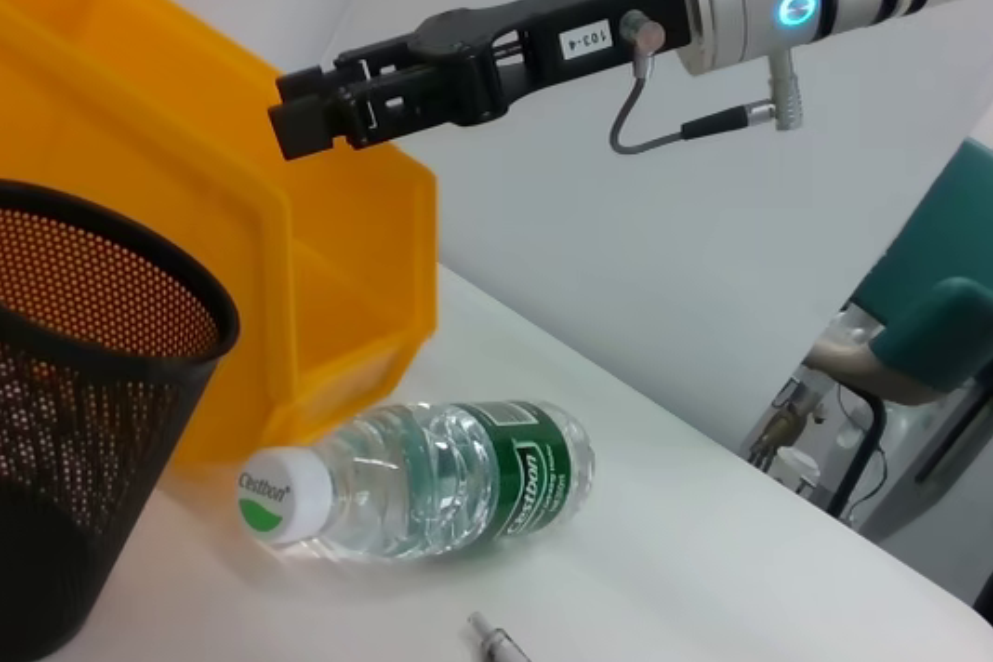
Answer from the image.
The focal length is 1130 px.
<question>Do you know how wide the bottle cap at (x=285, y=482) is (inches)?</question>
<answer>1.2 inches</answer>
